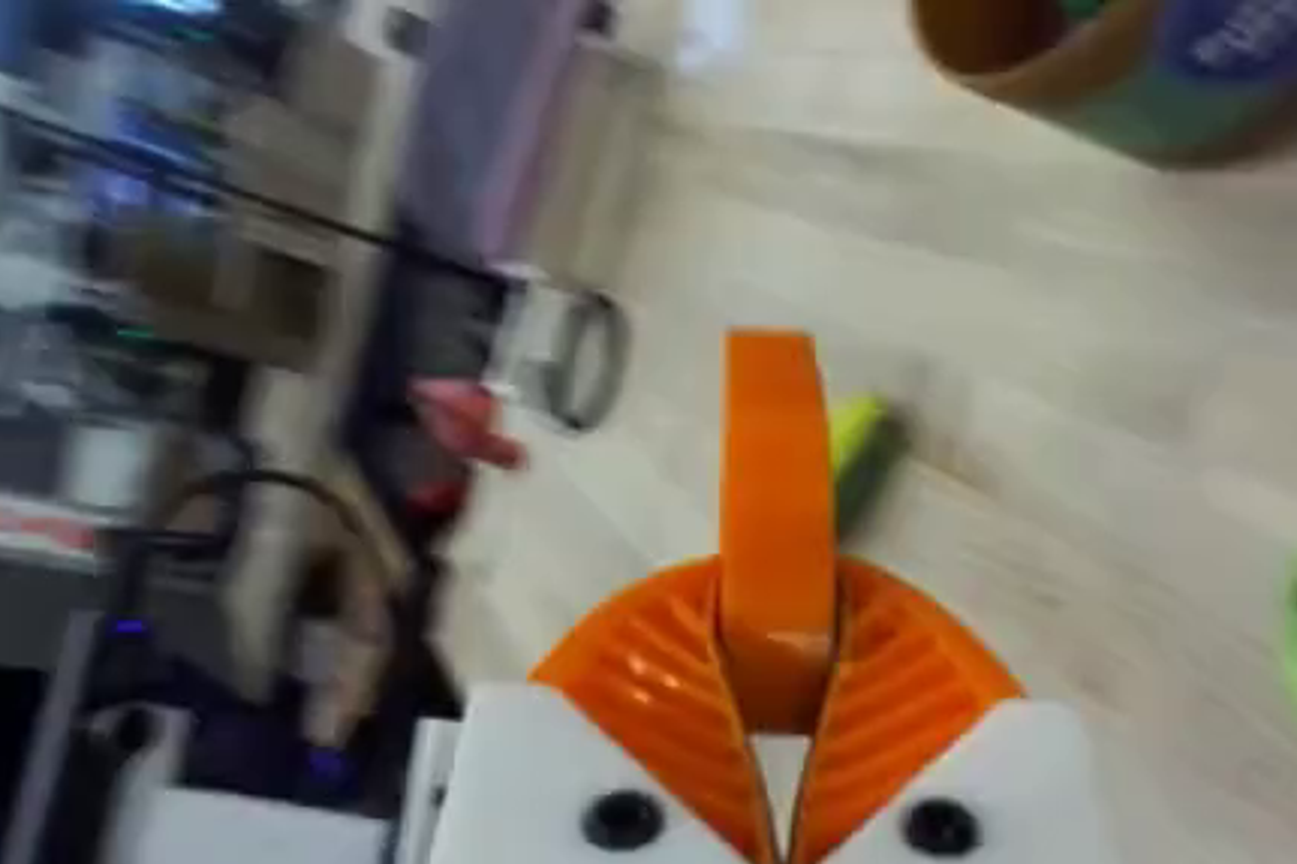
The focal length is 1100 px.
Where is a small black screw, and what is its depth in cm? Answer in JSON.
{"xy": [627, 814], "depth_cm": 14.8}
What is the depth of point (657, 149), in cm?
81.1
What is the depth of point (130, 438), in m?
4.05
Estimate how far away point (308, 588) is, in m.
1.77
